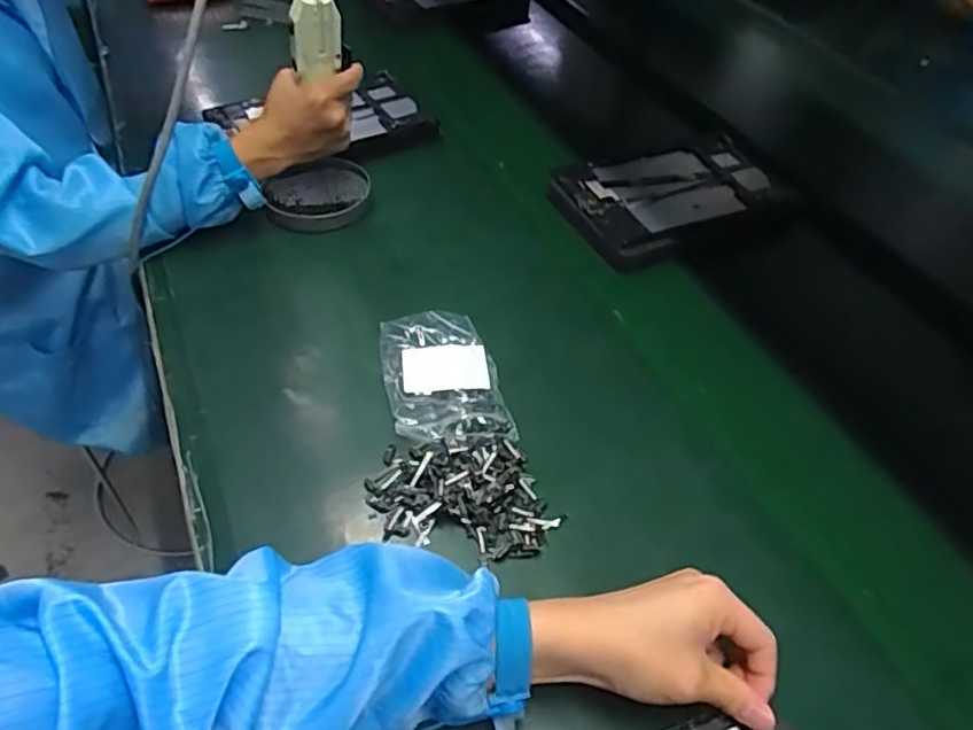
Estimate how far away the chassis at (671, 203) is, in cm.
79.4
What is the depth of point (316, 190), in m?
0.75
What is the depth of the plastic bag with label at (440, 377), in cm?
59.8
